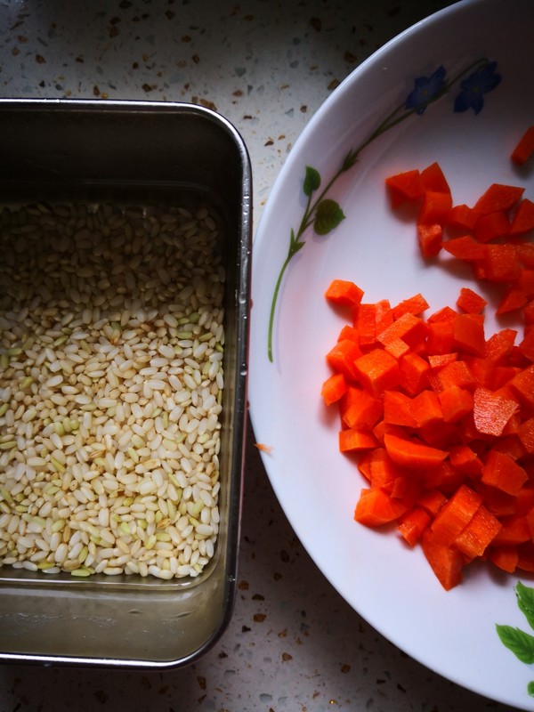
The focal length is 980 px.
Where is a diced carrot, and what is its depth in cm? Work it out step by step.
Position in the image: (412, 453)
Endpoints: (384, 444), (441, 461)
Size in pixels = sqrt((441 - 384)^2 + (461 - 444)^2) = 59 px
Physical size ≈ 1.8 cm
Distance from the camera = focal length * physical size / size in pixels = 980 * 1.8 / 59 = 29.9 cm
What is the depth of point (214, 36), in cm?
33.2
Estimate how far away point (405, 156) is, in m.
0.320
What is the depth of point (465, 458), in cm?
29.9
